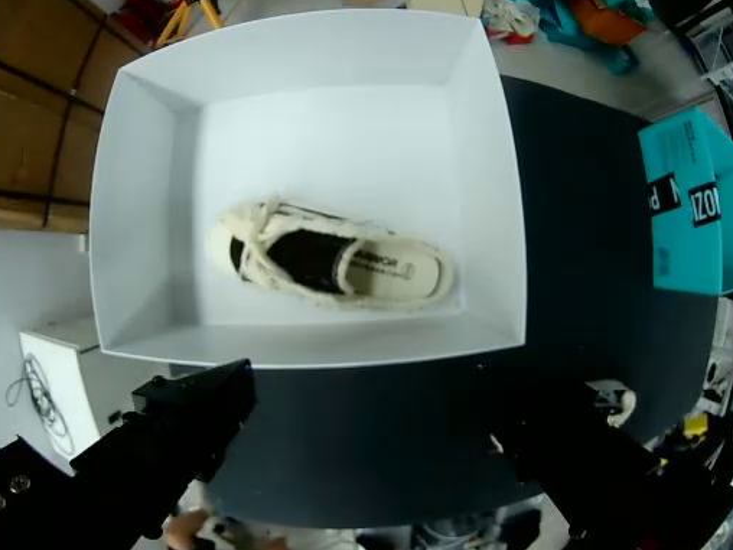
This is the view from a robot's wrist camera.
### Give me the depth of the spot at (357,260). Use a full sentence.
The spot at (357,260) has a depth from the camera of 318 mm.

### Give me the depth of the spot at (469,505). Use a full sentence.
The spot at (469,505) has a depth from the camera of 371 mm.

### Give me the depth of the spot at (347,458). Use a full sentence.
The spot at (347,458) has a depth from the camera of 358 mm.

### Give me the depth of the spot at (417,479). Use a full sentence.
The spot at (417,479) has a depth from the camera of 364 mm.

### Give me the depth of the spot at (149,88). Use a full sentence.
The spot at (149,88) has a depth from the camera of 244 mm.

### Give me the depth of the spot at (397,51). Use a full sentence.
The spot at (397,51) has a depth from the camera of 255 mm.

